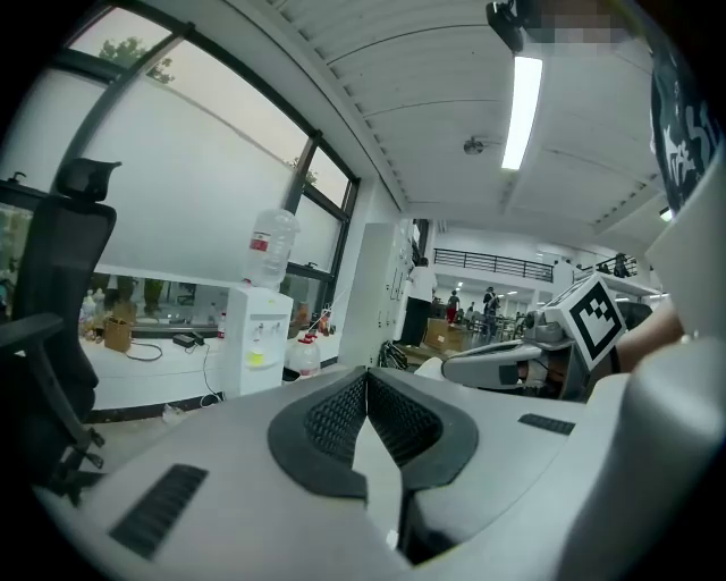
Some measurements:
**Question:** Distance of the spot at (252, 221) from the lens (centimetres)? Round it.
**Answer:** In camera coordinates, the spot at (252, 221) has a depth of 128 centimetres.

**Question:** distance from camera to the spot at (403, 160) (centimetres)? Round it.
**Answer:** The spot at (403, 160) has a depth from the camera of 217 centimetres.

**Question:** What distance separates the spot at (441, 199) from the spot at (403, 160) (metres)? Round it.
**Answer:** The direct distance between the spot at (441, 199) and the spot at (403, 160) works out to 1.15 metres.

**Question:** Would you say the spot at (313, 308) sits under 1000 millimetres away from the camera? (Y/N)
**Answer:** N

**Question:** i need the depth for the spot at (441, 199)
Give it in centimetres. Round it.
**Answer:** Relative to the camera, the spot at (441, 199) sits at a depth of 286 centimetres.

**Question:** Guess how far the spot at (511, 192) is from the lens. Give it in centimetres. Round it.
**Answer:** From where the picture was taken, the spot at (511, 192) is about 189 centimetres away.

